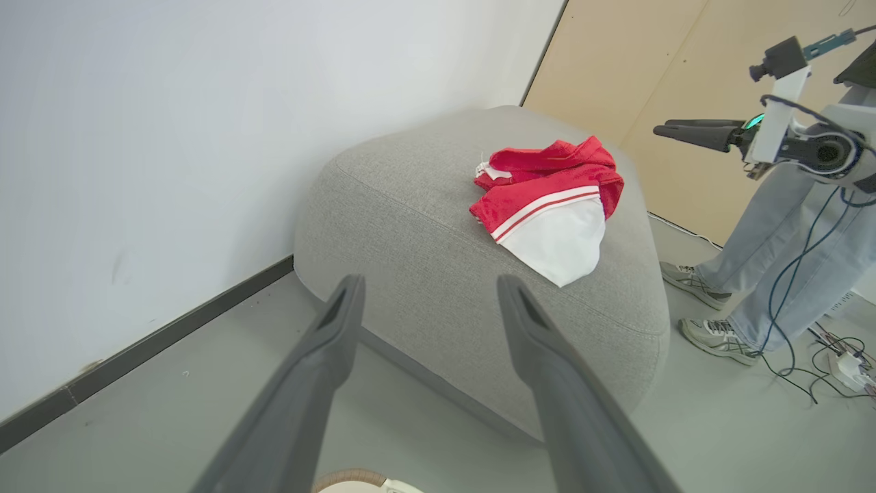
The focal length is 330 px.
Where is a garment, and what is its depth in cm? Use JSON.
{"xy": [545, 206], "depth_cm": 39.1}
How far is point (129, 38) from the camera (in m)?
0.282
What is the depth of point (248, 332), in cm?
56.0
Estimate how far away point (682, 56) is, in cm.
134.4
